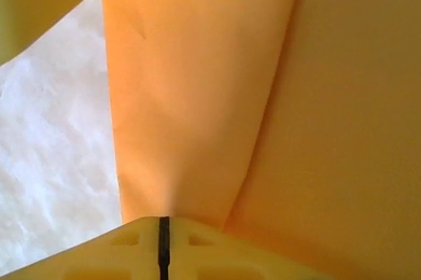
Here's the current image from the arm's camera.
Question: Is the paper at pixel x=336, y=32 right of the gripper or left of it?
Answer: Right.

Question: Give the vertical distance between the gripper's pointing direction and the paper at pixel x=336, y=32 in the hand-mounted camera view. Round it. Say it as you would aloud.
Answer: Up by five centimetres.

